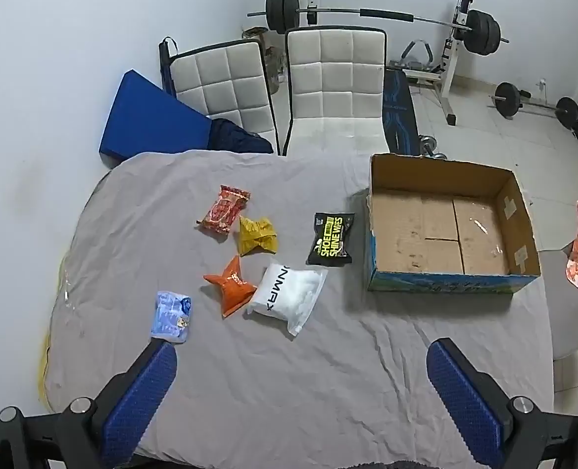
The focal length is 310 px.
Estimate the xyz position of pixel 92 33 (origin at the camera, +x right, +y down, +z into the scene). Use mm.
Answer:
(-571, -589, 595)

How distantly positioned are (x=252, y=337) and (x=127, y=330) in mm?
272

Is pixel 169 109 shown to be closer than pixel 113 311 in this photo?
No

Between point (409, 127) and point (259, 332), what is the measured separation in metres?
1.538

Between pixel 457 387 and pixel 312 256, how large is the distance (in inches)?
20.41

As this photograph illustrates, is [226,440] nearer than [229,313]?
Yes

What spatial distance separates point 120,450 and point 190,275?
1.845 feet

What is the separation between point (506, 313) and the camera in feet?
1.606

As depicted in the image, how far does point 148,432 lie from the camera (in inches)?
17.51

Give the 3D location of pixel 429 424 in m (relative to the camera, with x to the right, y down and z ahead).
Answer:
(0.242, 0.328, 0.411)

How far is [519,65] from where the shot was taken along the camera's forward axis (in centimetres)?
170.2

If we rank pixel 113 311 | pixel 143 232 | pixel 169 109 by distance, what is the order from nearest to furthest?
pixel 113 311, pixel 143 232, pixel 169 109

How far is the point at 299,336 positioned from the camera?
20.59 inches

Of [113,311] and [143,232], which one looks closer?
[113,311]

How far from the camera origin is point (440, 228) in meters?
0.600

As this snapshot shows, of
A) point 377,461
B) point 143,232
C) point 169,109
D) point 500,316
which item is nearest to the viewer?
point 377,461

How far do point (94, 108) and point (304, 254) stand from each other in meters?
0.737

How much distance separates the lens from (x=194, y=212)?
68.3cm

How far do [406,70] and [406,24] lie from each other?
0.385 meters

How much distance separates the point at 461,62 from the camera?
1.894m

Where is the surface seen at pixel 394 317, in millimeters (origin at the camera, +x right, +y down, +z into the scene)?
(194, 152, 520)

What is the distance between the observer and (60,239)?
2.080 feet

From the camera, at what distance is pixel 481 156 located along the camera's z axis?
5.412ft
